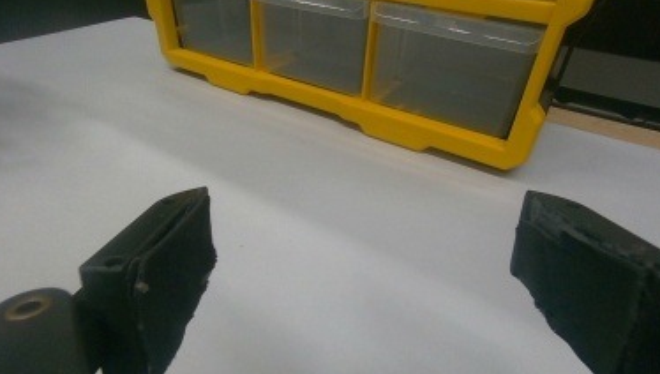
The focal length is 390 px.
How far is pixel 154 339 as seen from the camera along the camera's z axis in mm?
69

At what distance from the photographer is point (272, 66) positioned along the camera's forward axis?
37.2cm

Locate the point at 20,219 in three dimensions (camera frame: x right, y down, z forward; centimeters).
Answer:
(-19.2, 2.0, 23.3)

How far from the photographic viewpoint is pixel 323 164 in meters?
0.295

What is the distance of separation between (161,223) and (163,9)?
16.07 inches

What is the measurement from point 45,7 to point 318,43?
465 mm

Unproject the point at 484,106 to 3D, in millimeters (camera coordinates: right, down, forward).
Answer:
(112, -59, 281)

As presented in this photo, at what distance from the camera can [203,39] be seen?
0.406 m

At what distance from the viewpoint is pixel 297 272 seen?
209mm

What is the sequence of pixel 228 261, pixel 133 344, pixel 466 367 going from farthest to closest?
pixel 228 261, pixel 466 367, pixel 133 344

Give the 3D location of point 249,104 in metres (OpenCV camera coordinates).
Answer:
(-0.079, -0.081, 0.376)

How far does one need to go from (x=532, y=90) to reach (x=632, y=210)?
11.0 cm

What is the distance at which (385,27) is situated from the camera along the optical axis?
0.291m

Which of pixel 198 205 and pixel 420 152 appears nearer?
pixel 198 205

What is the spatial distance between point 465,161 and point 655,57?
5.524 feet

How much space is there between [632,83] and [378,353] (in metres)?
1.886

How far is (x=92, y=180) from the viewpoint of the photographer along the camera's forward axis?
268 millimetres

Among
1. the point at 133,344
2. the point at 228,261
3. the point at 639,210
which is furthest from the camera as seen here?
the point at 639,210

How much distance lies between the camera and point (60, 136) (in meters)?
0.314

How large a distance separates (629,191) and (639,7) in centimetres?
160.0

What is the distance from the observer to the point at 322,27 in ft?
1.056

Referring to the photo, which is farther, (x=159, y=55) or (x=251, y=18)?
(x=159, y=55)

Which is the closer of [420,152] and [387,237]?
[387,237]
